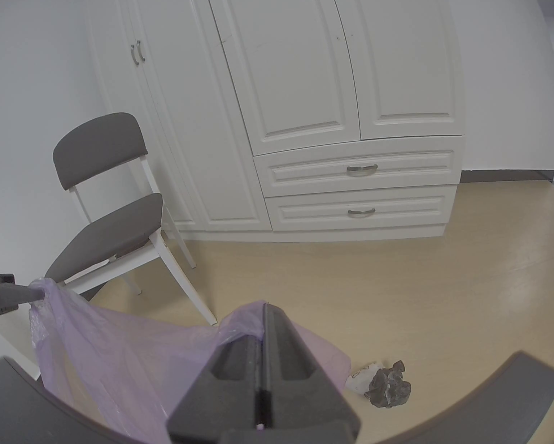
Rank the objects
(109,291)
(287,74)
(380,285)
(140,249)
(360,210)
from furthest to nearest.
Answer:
(109,291), (360,210), (380,285), (287,74), (140,249)

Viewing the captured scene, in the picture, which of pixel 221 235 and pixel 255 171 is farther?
pixel 221 235

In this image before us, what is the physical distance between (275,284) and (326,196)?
40.0 cm

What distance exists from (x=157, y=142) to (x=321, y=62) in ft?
2.573

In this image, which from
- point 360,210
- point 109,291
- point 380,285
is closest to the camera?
point 380,285

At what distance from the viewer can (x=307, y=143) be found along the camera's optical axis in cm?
62.4

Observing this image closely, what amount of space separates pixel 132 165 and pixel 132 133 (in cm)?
44.9

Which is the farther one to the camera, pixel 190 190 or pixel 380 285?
pixel 190 190

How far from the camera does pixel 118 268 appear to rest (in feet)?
1.218

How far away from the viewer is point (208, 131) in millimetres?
671

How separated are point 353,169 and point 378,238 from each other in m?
0.357

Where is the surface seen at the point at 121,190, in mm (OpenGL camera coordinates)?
(-1046, 201, -1004)

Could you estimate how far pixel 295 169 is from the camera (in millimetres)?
687

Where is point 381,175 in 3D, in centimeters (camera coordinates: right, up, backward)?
(37.8, 16.0, -61.9)

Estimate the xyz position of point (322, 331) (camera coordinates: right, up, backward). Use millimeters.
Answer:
(144, -336, -531)

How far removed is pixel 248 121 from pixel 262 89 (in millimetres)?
126

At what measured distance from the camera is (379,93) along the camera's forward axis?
475 mm

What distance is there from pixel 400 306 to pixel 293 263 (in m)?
0.446

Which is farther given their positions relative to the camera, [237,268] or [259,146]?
[237,268]

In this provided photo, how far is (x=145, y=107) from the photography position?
648mm

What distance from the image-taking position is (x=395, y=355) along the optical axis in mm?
409

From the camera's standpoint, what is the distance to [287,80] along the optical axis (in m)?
0.515

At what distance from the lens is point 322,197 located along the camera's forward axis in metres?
0.734
